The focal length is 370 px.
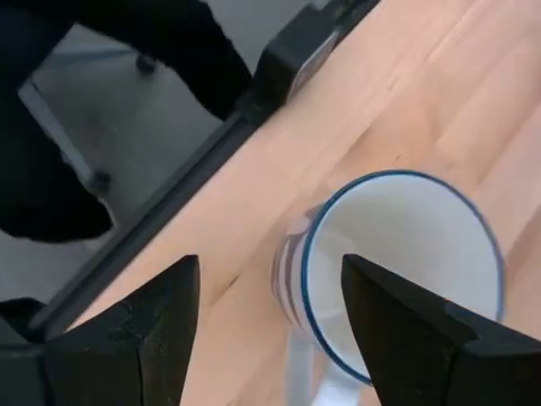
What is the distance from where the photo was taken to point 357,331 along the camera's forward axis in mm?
98

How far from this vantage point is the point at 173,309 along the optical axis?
0.074m

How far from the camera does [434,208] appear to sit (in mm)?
164

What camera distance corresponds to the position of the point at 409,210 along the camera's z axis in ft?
0.552

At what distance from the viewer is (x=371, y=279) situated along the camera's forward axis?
9.1cm

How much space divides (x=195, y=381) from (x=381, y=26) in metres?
0.287

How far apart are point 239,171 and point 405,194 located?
119mm

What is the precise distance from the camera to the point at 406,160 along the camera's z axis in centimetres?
27.7

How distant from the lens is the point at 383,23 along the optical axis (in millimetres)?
292

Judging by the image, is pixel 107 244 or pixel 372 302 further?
pixel 107 244

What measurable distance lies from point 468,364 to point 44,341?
0.750 feet

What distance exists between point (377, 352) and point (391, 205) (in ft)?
0.300

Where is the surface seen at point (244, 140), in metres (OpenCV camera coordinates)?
(-0.019, -0.043, 0.252)

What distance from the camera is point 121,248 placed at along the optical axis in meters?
0.225

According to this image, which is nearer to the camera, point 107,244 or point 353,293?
point 353,293

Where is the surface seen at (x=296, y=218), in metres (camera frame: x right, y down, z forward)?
(0.017, 0.010, 0.252)

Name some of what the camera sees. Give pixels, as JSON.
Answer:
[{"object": "blue-and-white mug", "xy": [396, 265]}]

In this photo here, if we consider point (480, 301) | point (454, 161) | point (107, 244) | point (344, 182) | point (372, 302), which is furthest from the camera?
point (454, 161)
